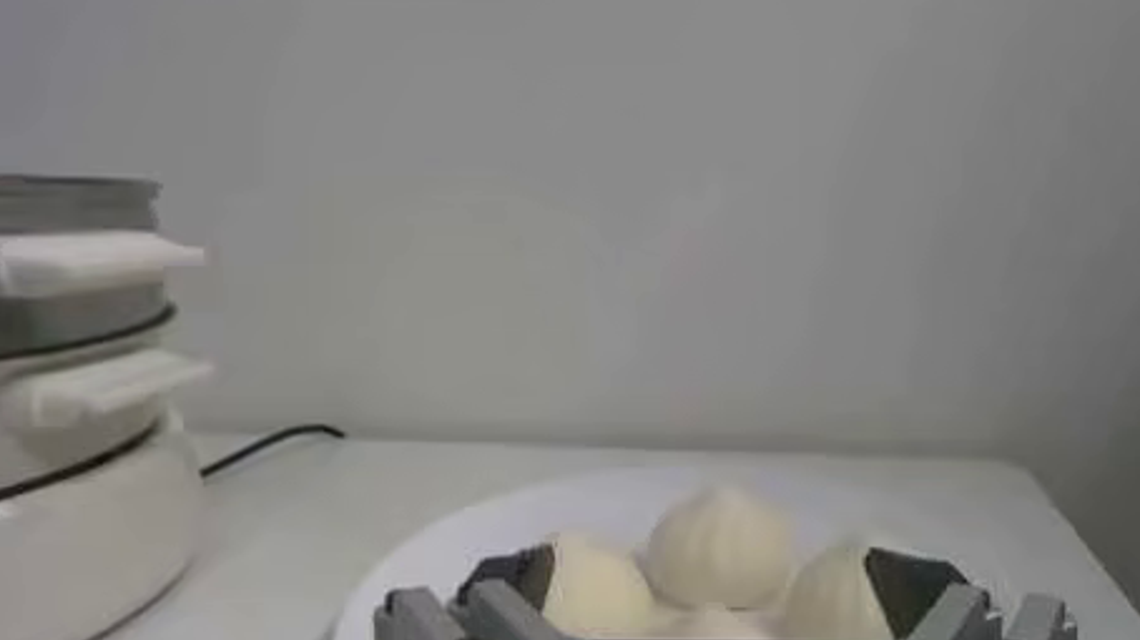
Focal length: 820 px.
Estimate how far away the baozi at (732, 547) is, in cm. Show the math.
Actual size ≈ 7.9 cm
Edge pixels: (646, 547), (794, 547)
Size in pixels = 794 - 646 = 148 px
Distance from the camera = focal length · actual size / size in pixels = 820 · 7.9 / 148 = 43.8 cm
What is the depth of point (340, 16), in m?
0.63
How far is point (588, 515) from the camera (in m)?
0.52
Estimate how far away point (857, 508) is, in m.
0.55
